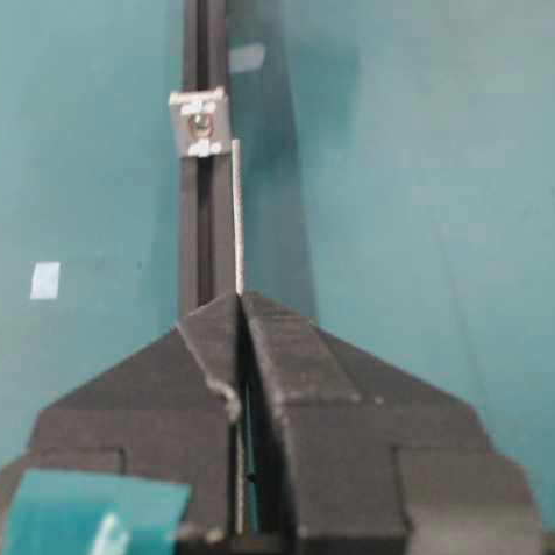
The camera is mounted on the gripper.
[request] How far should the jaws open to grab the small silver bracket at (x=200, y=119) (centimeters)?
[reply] 2.0 centimeters
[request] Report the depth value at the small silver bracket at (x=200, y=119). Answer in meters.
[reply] 0.269 meters
